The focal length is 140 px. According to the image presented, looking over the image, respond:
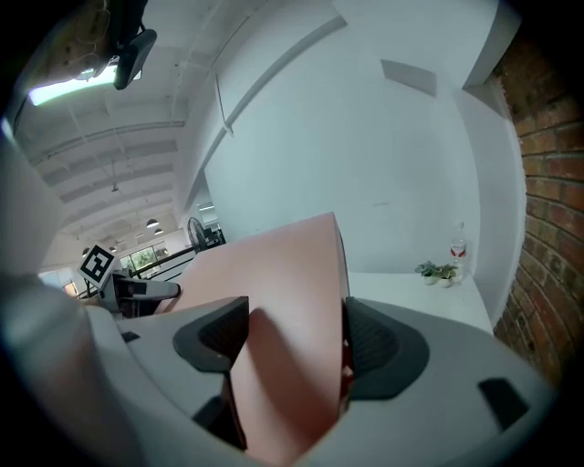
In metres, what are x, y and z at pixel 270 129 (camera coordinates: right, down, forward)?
(-0.161, -0.717, 0.830)

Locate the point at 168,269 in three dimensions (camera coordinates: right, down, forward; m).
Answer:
(-2.348, 0.708, 2.027)

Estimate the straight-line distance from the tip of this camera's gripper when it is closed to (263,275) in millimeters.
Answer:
25

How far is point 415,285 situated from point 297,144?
912 millimetres

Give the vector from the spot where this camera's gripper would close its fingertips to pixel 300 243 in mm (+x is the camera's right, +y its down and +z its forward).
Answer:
(13, -42, 13)

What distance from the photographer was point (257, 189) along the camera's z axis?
1.107 meters

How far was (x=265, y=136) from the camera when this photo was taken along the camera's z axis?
875mm

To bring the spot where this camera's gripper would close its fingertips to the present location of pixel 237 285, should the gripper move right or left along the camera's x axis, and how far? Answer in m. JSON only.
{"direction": "left", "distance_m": 0.042}

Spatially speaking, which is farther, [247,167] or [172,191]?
[172,191]

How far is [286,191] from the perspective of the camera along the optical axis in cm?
91.6

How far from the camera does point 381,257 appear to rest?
63.9 cm

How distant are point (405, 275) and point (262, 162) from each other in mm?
1122

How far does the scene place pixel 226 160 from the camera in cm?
130.1

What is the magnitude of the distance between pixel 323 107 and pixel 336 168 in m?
0.346

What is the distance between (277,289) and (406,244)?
0.699 metres

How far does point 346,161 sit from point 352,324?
71.4 centimetres

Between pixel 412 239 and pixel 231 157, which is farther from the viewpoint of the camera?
pixel 231 157

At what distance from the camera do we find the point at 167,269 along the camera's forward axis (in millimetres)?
2020

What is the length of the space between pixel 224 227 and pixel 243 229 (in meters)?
0.567

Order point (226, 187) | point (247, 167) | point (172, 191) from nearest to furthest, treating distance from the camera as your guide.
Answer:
point (247, 167) → point (226, 187) → point (172, 191)

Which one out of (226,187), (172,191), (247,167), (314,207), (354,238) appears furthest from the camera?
(172,191)

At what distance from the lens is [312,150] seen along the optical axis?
70.5 cm

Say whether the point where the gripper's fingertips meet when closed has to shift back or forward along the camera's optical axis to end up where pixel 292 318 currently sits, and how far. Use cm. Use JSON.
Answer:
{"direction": "back", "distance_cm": 2.7}

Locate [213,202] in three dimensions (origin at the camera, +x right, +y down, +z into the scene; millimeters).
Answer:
(-1161, -435, 1837)

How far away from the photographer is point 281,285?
0.099 meters

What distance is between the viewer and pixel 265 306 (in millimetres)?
94

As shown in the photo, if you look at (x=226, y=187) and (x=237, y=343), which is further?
(x=226, y=187)
